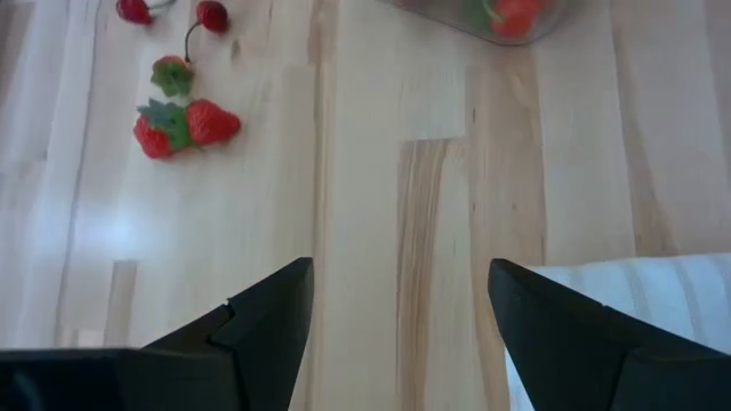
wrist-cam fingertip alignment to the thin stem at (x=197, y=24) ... Left: 152 mm; up: 95 mm.
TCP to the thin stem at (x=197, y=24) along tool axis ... 237 mm.
